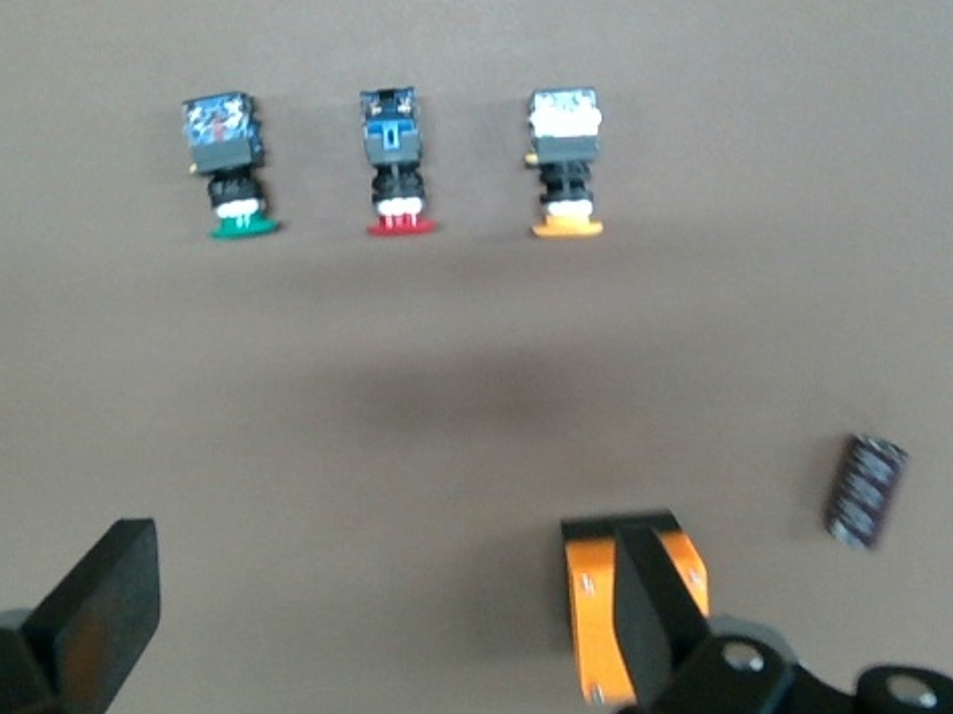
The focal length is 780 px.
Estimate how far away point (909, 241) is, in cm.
45.7
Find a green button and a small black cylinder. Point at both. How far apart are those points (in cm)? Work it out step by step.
Green button: pixel (229, 170), depth ≈ 43.4 cm
Small black cylinder: pixel (869, 491), depth ≈ 45.7 cm
Difference across the image ≈ 41.4 cm
Depth difference = 45.7 - 43.4 = 2.3 cm
Distance = sqrt(difference across the image^2 + depth difference^2) = sqrt(41.4^2 + 2.3^2) = 41.5 cm
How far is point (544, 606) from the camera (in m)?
0.496
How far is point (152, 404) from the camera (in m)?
0.479
